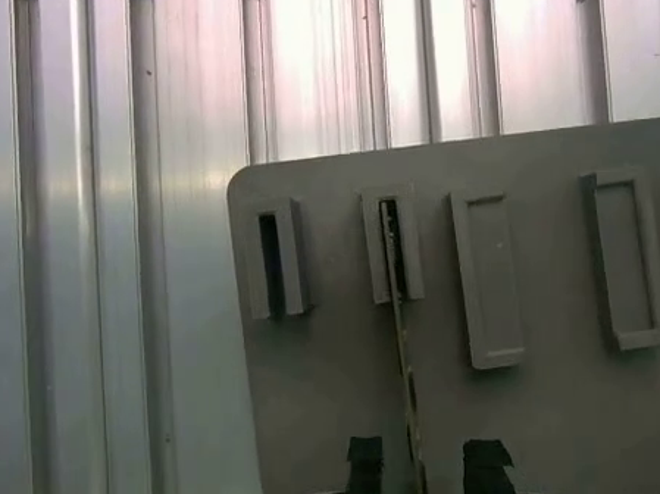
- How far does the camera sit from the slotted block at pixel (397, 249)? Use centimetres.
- 18.1 centimetres
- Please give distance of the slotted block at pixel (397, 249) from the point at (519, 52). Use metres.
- 0.086 metres
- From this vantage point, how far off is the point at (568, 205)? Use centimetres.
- 18.9 centimetres
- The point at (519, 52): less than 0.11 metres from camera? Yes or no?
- No
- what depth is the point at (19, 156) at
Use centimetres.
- 21.1 centimetres
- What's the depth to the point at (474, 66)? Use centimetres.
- 20.2 centimetres
